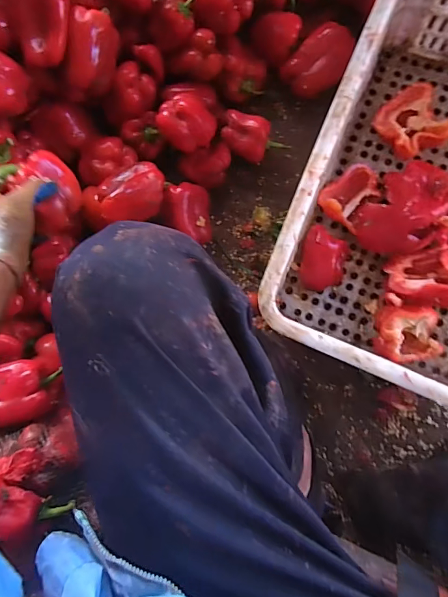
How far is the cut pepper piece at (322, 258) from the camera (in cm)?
58.6
